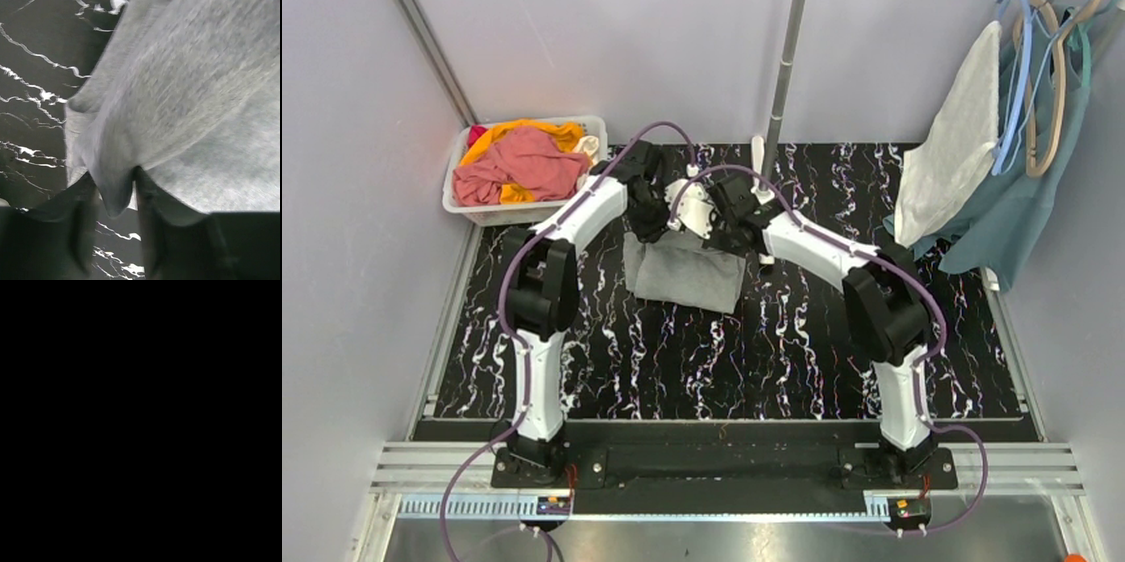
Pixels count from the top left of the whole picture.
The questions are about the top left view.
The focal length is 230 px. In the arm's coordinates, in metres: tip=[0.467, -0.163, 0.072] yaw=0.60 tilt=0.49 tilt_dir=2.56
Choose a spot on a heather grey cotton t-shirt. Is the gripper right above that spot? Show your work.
Heather grey cotton t-shirt: at (196, 105)
Where the gripper would land: (117, 171)
Gap right in the picture ≈ 0.042 m
Gap up in the picture ≈ 0.047 m
Picture right, in the arm's axes = (cos(yaw), sin(yaw)) = (cos(0.60), sin(0.60)) = (0.825, 0.565)
Picture up, in the arm's axes = (-sin(yaw), cos(yaw)) = (-0.565, 0.825)
Move = gap right · picture right + gap up · picture up = 0.042 · (0.825, 0.565) + 0.047 · (-0.565, 0.825) = (0.008, 0.063) m
New position = tip + move = (0.467, -0.163) + (0.008, 0.063) = (0.475, -0.100) m
Length of the move = √(0.008² + 0.063²) = 0.064 m
Lined up (within 0.02 m)? 0.064 ≥ 0.02, so no
